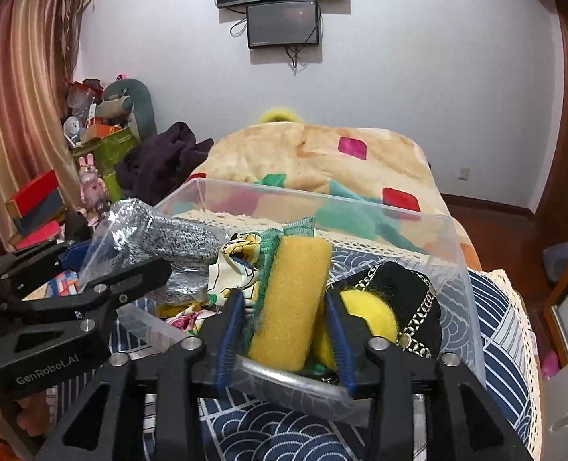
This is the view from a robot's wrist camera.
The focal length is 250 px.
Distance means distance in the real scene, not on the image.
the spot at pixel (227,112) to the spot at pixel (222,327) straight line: 159.0 cm
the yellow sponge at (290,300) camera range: 10.6 cm
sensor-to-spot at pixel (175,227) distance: 16.5 cm
